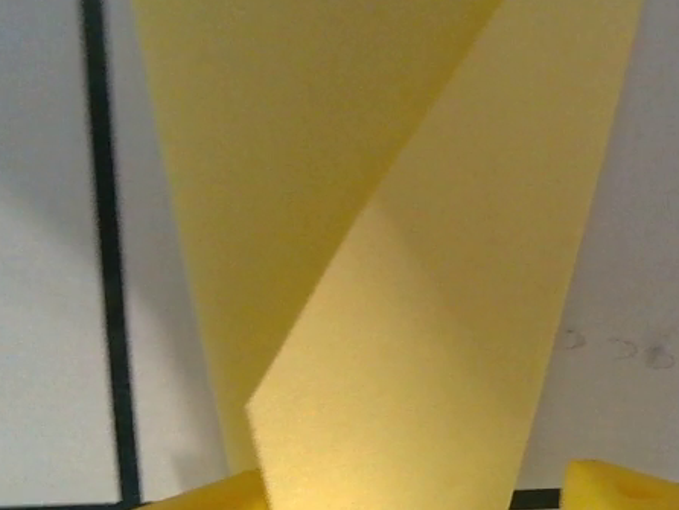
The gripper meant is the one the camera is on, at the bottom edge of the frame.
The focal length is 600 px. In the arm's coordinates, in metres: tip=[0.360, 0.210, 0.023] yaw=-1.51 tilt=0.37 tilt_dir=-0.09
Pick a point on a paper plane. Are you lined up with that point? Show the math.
Paper plane: pixel (382, 209)
Spot straight below the gripper: (422, 479)
Offset right in the picture: about -0.005 m
Offset up in the picture: about 0.044 m
Picture right, in the arm's axes = (cos(yaw), sin(yaw)) = (cos(-1.51), sin(-1.51)) = (0.061, -0.998)
Picture up, in the arm's axes = (-sin(yaw), cos(yaw)) = (0.998, 0.061)
Move = offset right * picture right + offset up * picture up = -0.005 * (0.061, -0.998) + 0.044 * (0.998, 0.061) = (0.044, 0.008) m
Goal = tip + move = (0.360, 0.210) + (0.044, 0.008) = (0.404, 0.218) m
Length of the move = sqrt(0.044^2 + 0.008^2) = 0.045 m
Lined up (within 0.02 m)? 0.045 >= 0.02, so no
